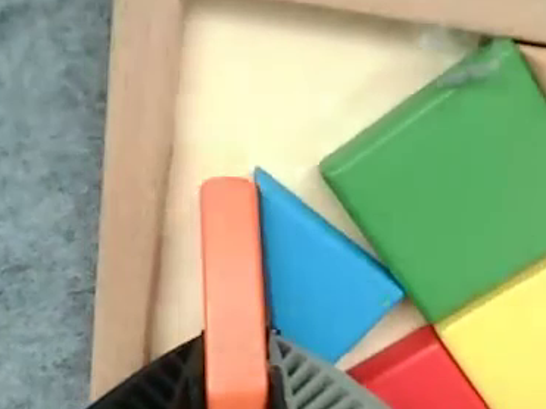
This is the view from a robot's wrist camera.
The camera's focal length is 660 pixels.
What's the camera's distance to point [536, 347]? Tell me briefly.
Looking through the camera, point [536, 347] is about 124 millimetres away.
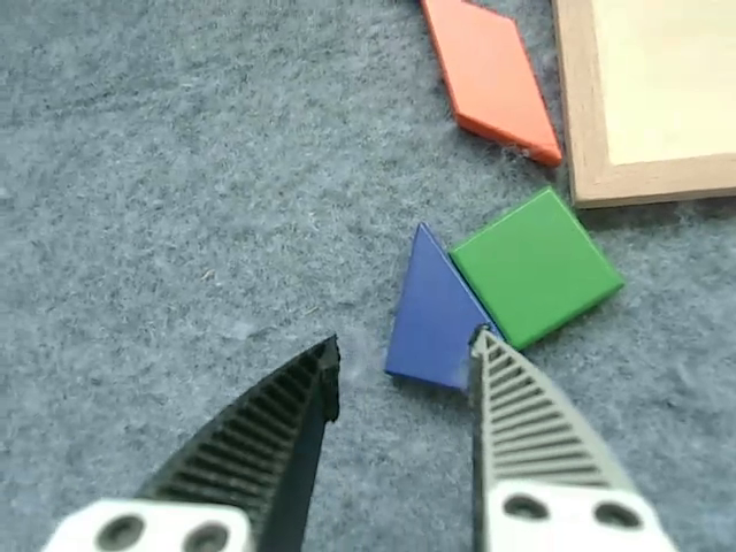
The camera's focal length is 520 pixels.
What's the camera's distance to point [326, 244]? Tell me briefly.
Looking through the camera, point [326, 244] is about 172 millimetres away.
